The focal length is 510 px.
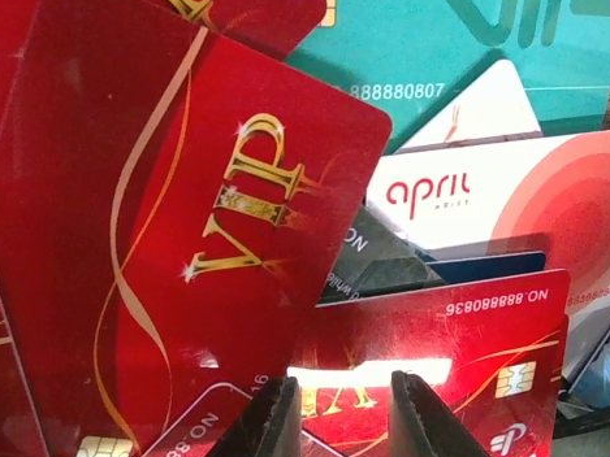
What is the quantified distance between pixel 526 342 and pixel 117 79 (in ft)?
0.33

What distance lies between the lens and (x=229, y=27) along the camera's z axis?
0.08 metres

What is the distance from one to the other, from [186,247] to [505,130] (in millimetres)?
68

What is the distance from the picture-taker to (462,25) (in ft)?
0.30

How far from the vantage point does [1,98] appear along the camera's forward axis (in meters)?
0.07

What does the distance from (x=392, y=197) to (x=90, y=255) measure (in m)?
0.05

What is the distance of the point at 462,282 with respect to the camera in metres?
0.11

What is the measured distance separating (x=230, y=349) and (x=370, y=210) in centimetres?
3.6

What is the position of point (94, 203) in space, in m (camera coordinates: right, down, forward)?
(-0.030, -0.004, 0.074)

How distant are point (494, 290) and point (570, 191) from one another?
0.03 metres

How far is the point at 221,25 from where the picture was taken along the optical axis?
7.5cm

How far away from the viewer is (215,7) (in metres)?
0.07

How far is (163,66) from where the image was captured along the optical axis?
0.07 metres

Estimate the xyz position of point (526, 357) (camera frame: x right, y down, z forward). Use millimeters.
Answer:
(52, 31, 117)

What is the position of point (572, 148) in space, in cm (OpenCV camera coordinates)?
(6.1, -1.8, 11.1)

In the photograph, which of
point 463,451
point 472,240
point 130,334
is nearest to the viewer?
point 463,451

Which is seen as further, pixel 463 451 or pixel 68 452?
pixel 68 452

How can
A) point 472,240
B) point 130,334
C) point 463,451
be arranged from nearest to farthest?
point 463,451 < point 130,334 < point 472,240

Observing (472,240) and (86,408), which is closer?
(86,408)

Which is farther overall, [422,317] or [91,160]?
[422,317]

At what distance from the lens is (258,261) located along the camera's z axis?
0.280 feet

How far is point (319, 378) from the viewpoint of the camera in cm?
9.9
